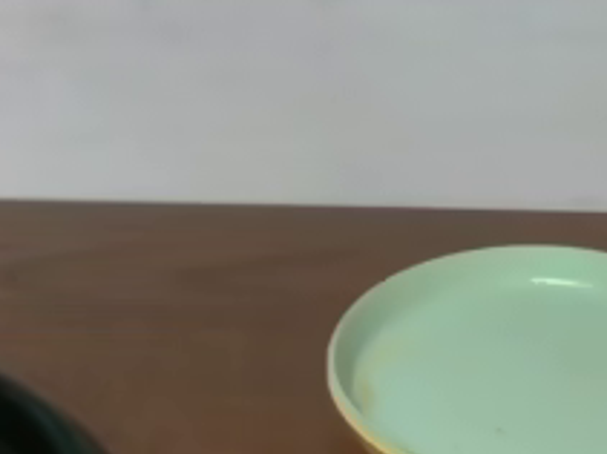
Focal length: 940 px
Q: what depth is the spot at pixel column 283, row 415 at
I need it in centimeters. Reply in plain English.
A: The camera is separated from the spot at pixel column 283, row 415 by 41.8 cm.
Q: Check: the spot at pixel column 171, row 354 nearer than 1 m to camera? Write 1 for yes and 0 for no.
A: 1
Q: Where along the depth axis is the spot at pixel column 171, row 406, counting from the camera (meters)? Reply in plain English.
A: The camera is separated from the spot at pixel column 171, row 406 by 0.428 m.
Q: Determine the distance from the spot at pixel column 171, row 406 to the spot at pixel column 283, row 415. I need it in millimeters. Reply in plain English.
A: The actual distance between the spot at pixel column 171, row 406 and the spot at pixel column 283, row 415 is close to 51 mm.
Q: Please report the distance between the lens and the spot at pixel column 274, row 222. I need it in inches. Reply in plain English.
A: The spot at pixel column 274, row 222 appears at a camera distance of 23.8 in.
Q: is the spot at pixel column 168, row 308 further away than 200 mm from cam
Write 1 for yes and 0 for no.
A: 1
